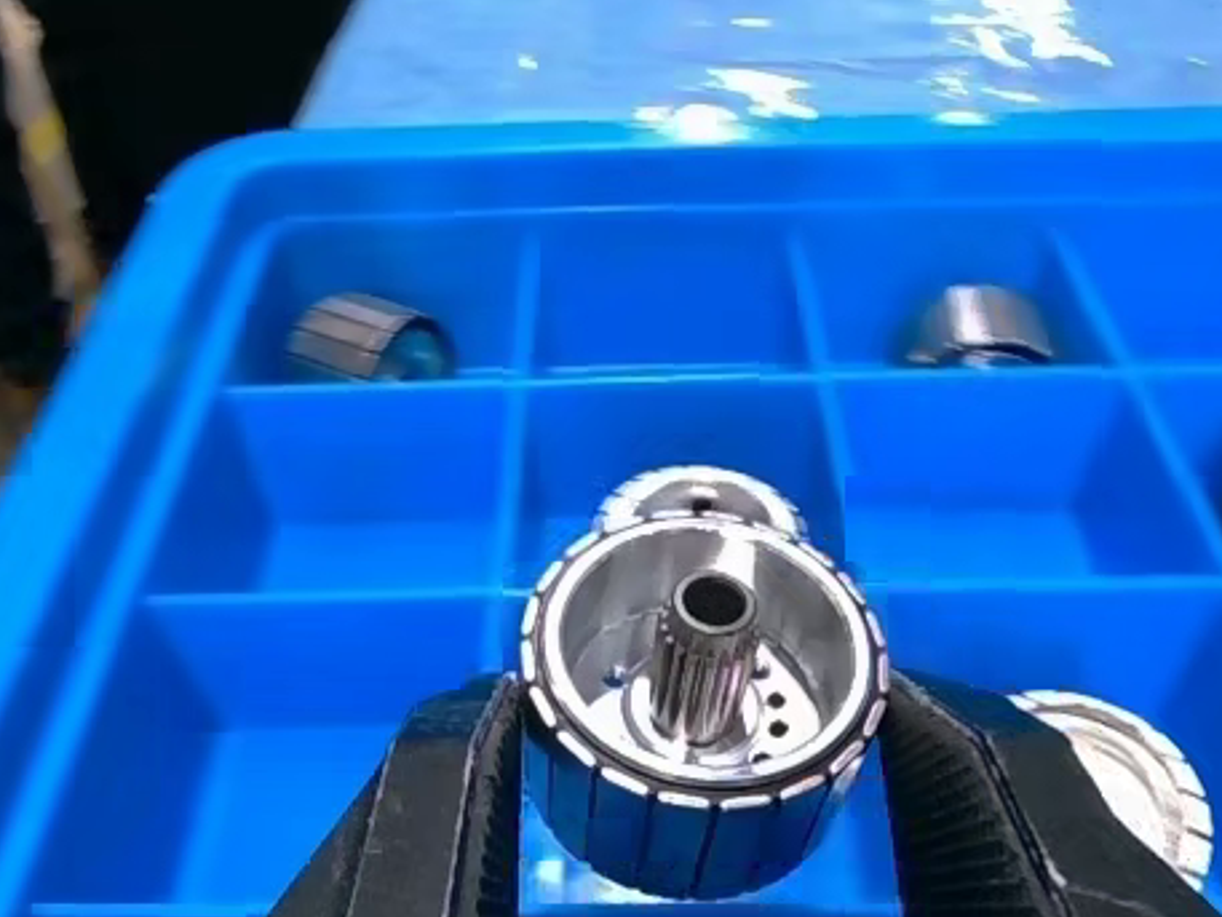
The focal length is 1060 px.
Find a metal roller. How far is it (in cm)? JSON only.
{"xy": [704, 659], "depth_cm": 9.0}
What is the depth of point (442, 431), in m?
0.18
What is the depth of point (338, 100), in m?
0.36
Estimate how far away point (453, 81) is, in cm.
37.0
